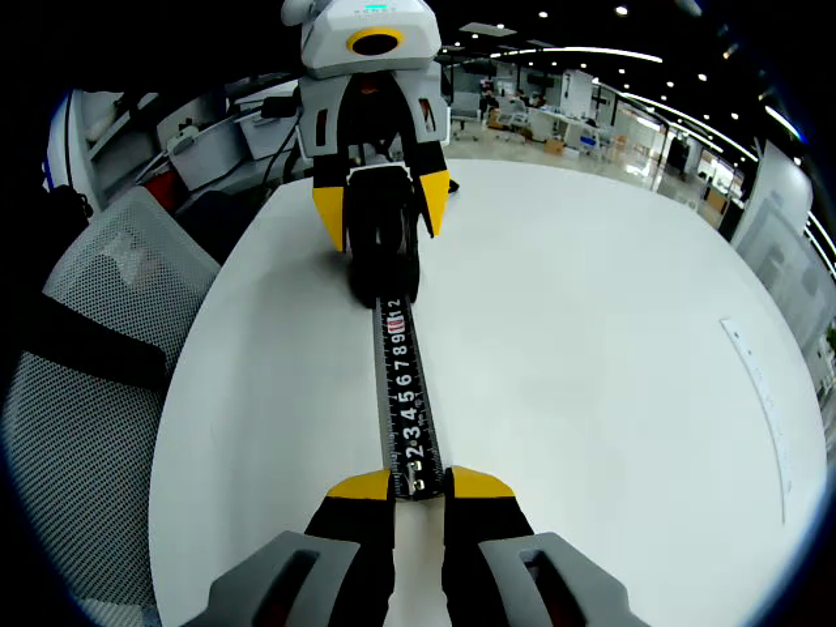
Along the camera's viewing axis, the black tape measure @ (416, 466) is 11.4 centimetres out.
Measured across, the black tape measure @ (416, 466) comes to 2.3 centimetres.
